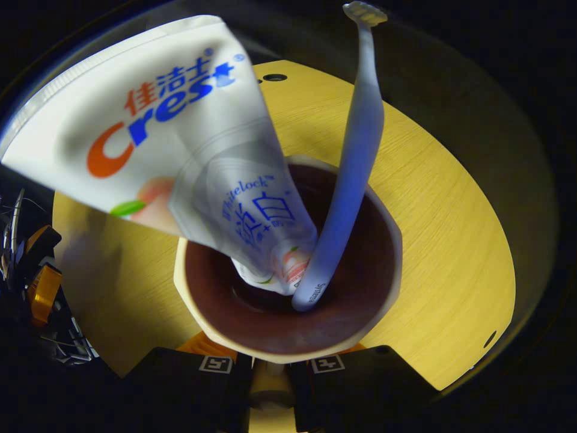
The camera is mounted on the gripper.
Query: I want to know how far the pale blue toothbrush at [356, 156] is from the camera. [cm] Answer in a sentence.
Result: Looking through the camera, the pale blue toothbrush at [356, 156] is about 6.3cm away.
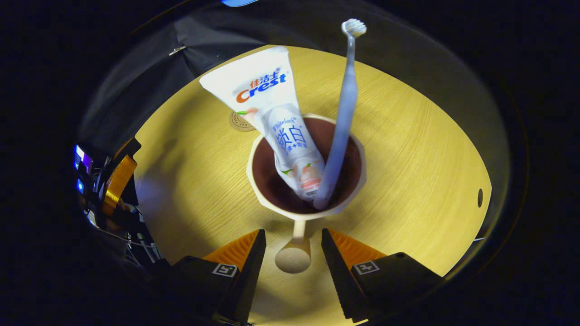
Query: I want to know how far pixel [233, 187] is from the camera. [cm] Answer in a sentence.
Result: Looking through the camera, pixel [233, 187] is about 19.8cm away.
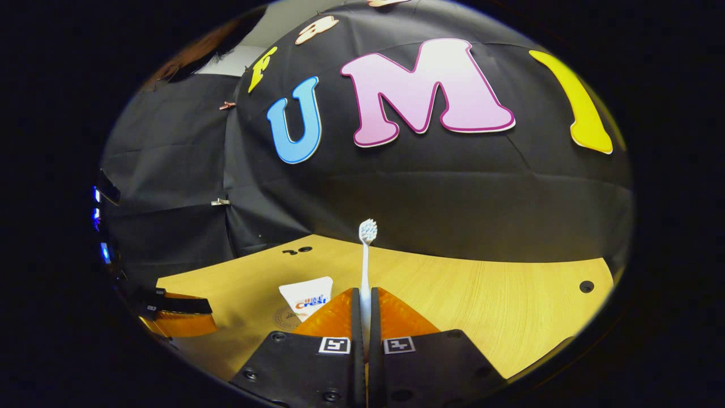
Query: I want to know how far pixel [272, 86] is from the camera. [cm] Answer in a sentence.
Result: Looking through the camera, pixel [272, 86] is about 51.7cm away.
